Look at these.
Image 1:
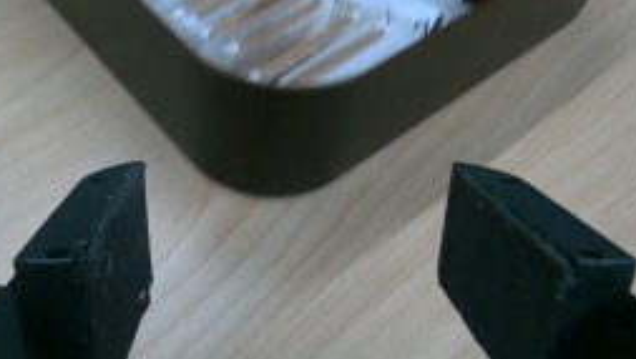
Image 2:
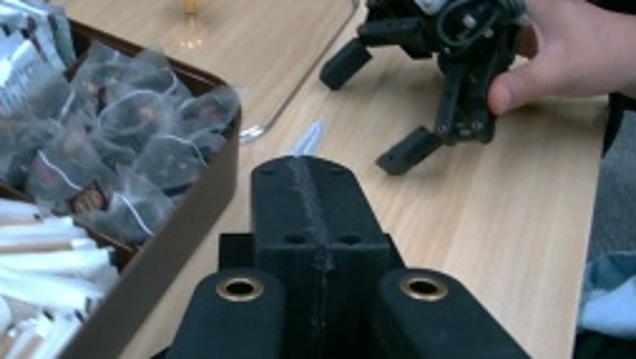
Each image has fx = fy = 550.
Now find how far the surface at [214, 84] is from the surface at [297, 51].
5.7 inches

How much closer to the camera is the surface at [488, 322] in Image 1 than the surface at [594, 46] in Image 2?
10.6 inches

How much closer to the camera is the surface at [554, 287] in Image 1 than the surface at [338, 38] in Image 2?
16.0 inches

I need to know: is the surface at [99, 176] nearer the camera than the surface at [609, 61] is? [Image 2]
Yes

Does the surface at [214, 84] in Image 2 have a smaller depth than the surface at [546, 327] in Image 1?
No

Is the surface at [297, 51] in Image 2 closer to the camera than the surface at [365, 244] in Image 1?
No

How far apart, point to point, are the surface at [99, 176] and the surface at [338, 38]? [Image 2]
10.8 inches

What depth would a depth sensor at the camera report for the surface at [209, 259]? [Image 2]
12.7 inches

